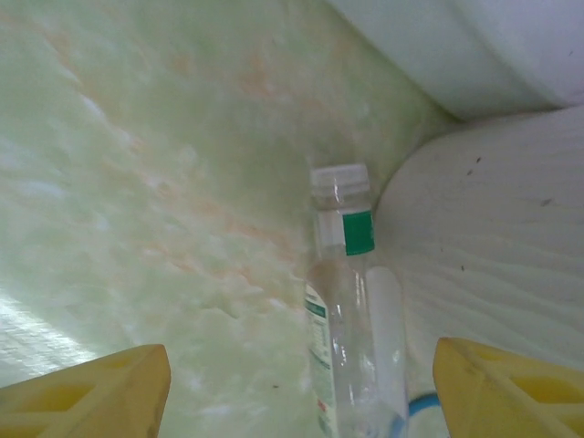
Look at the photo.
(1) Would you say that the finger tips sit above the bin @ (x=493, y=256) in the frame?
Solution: No.
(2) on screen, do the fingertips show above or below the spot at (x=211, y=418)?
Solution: The fingertips appear above the spot at (x=211, y=418) in the picture.
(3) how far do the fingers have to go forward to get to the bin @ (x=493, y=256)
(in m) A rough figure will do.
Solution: Approx. 0.09 m.
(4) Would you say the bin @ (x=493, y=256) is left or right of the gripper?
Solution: Going by the photo, right.
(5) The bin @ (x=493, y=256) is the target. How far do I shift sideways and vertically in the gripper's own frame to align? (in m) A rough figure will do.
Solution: Go 0.10 m right and 0.02 m down.
